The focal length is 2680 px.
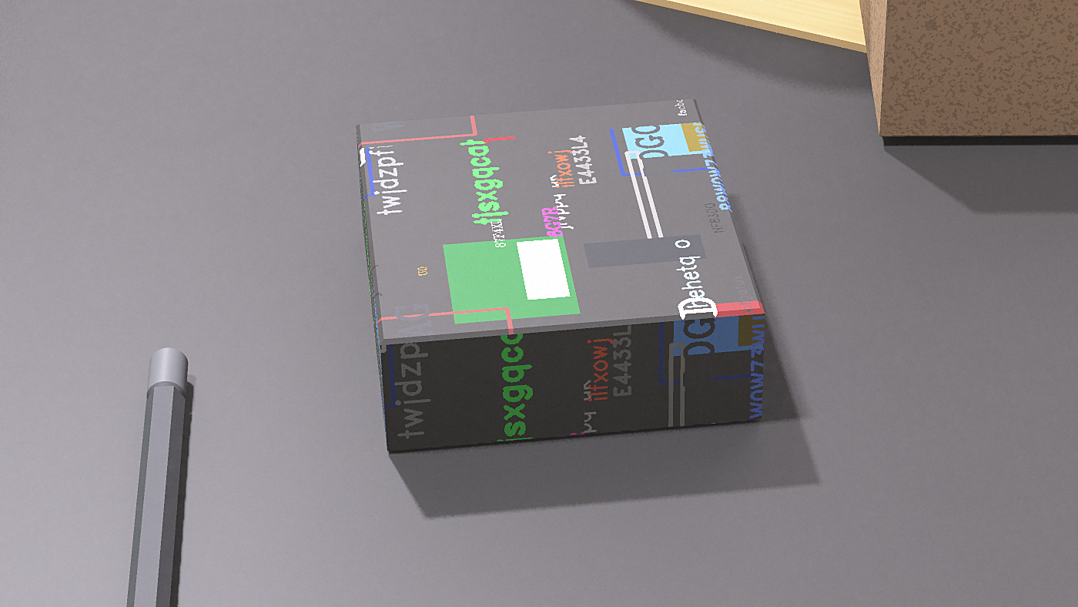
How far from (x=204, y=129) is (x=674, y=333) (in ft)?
0.531

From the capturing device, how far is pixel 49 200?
60.6cm

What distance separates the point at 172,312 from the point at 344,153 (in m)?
0.072

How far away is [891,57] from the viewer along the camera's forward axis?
1.983 ft

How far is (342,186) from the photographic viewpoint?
0.609m

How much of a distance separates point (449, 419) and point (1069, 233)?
15.2 centimetres

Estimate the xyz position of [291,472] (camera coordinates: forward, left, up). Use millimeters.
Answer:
(522, 48, -33)

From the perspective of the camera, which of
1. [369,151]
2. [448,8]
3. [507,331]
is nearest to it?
[507,331]

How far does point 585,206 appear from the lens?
549 millimetres

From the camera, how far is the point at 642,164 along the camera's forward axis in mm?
562

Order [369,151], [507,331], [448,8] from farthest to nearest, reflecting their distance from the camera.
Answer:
[448,8] > [369,151] > [507,331]

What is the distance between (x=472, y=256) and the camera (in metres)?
0.534

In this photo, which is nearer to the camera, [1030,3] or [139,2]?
[1030,3]

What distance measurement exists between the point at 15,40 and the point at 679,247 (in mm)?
215

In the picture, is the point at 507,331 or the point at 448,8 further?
the point at 448,8

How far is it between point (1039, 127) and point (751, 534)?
15.8cm

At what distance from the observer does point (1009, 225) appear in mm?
589

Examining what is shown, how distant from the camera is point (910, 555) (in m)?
0.497

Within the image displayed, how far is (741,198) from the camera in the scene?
1.970 ft

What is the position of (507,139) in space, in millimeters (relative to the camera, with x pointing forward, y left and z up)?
(571, 7, 35)

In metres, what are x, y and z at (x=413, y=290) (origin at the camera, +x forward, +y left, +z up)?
(0.525, 0.025, 0.002)

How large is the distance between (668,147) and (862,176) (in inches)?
2.39

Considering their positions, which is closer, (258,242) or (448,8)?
(258,242)
